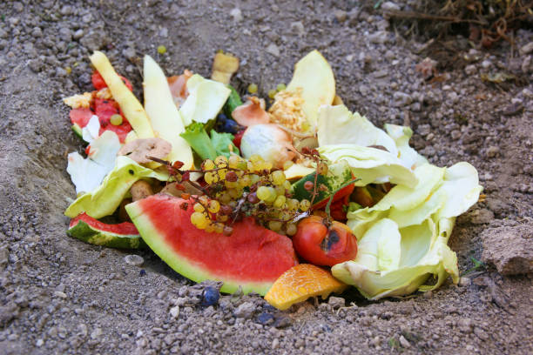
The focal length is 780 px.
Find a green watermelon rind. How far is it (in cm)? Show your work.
Position in the image: (183, 261)
Edges: (125, 209), (265, 294)
Apparent size = sqrt((265 - 125)^2 + (294 - 209)^2) = 164 px
True size: about 18.2 cm
Depth = focal length * true size / apparent size = 780 * 18.2 / 164 = 86.6 cm
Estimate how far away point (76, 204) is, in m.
0.898
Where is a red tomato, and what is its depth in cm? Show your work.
Position in the image: (324, 241)
Edges: (294, 235), (356, 249)
Apparent size = sqrt((356 - 294)^2 + (249 - 235)^2) = 64 px
True size: about 7.0 cm
Depth = focal length * true size / apparent size = 780 * 7.0 / 64 = 85.3 cm
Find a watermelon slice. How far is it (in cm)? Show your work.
Position in the image: (212, 250)
Edges: (125, 208), (284, 271)
Apparent size = sqrt((284 - 125)^2 + (271 - 208)^2) = 171 px
True size: about 19.1 cm
Depth = focal length * true size / apparent size = 780 * 19.1 / 171 = 87.1 cm
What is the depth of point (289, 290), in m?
0.820
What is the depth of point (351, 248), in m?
0.866
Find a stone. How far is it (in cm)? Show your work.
Position in the image: (509, 248)
Edges: (482, 238), (532, 255)
Apparent size = sqrt((532 - 482)^2 + (255 - 238)^2) = 53 px
True size: about 5.6 cm
Depth = focal length * true size / apparent size = 780 * 5.6 / 53 = 82.4 cm
